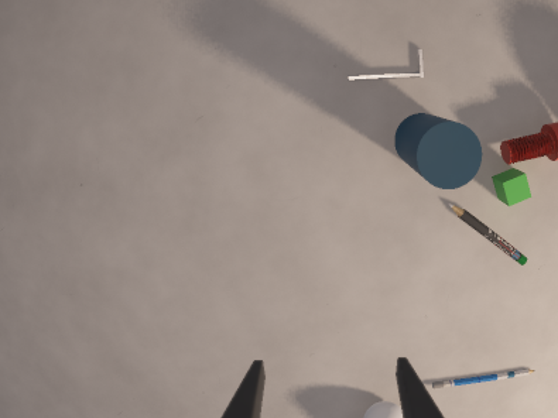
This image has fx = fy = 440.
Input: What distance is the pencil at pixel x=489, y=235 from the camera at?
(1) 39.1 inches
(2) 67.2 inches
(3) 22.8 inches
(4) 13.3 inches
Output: (4) 13.3 inches
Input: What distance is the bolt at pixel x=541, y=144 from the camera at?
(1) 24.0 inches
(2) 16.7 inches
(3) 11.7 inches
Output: (3) 11.7 inches
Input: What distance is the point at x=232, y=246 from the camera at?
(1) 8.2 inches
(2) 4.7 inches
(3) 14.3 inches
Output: (3) 14.3 inches
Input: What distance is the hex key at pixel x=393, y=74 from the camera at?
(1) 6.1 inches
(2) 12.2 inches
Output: (2) 12.2 inches
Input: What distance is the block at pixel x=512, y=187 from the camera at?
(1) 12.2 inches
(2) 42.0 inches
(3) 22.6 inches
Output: (1) 12.2 inches
